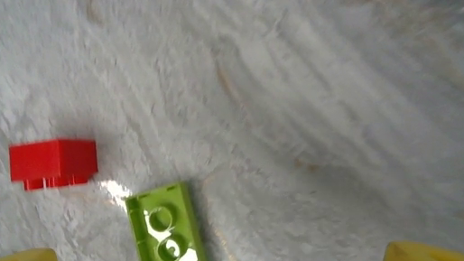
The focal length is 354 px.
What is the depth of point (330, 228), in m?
0.169
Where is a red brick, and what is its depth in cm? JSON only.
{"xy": [53, 162], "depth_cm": 17.3}
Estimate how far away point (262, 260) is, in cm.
17.6
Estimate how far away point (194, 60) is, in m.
0.193
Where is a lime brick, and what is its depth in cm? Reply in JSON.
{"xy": [171, 250], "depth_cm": 17.9}
